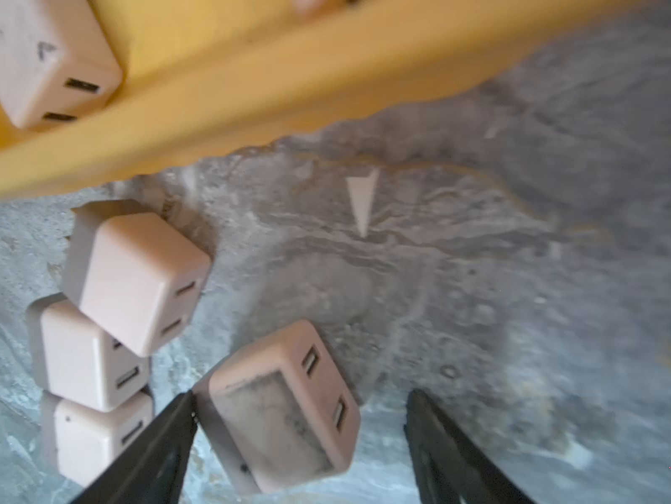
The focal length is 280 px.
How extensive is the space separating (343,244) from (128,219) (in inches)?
3.15

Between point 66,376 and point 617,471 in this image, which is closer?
point 617,471

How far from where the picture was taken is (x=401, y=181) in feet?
0.292

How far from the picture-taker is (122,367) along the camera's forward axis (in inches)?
4.54

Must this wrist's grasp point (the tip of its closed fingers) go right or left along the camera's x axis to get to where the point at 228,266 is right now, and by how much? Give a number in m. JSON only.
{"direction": "left", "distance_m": 0.034}

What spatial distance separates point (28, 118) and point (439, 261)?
149mm

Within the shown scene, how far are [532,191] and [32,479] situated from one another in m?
0.342

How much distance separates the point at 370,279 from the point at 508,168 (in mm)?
48

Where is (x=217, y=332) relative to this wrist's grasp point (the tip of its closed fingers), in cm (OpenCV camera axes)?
(-4.3, -1.7, 2.3)

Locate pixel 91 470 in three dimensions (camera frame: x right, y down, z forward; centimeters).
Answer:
(-11.0, 9.2, 11.7)

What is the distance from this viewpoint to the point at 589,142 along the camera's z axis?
0.252ft

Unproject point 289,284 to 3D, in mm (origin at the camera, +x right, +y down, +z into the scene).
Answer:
(-18, 11, 105)

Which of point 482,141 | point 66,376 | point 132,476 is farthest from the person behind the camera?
point 66,376

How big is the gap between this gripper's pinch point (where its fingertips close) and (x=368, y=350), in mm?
27

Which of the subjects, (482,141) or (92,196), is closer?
(482,141)

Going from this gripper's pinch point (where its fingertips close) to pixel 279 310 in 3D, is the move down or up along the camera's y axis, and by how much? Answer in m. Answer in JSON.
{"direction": "up", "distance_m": 0.029}

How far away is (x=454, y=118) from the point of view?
0.271 feet

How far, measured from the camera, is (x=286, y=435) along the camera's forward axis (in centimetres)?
8.2

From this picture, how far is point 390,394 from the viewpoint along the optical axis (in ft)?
0.336

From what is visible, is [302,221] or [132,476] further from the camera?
[302,221]

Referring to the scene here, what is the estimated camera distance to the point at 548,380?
0.291ft

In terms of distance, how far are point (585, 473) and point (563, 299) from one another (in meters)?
0.050

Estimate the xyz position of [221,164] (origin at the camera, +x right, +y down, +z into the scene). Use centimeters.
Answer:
(-4.4, -3.1, 10.3)

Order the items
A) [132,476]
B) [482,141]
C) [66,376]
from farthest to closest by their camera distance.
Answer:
[66,376] → [482,141] → [132,476]

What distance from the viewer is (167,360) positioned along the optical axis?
0.128 meters

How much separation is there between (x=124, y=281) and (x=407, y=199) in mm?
99

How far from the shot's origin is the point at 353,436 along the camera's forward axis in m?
0.093
